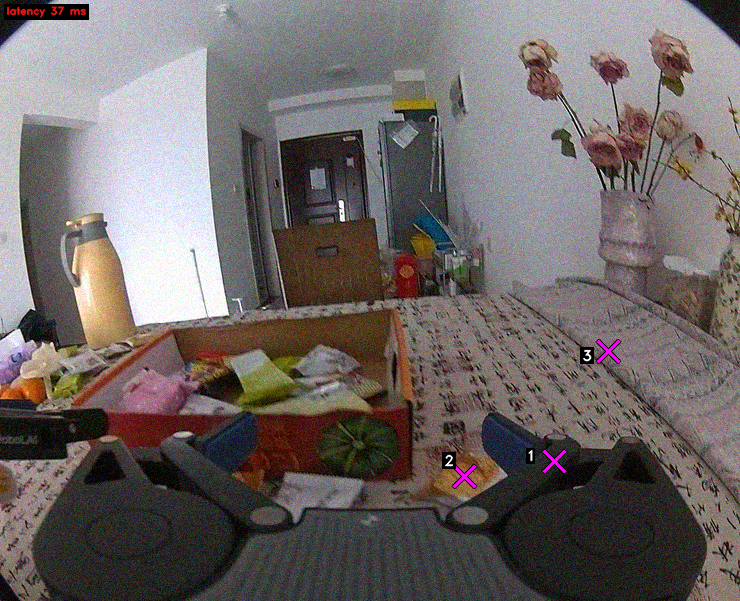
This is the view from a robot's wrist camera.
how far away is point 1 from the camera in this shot 0.071 m.
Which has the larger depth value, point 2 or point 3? Point 3.
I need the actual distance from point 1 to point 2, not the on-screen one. 0.162 m.
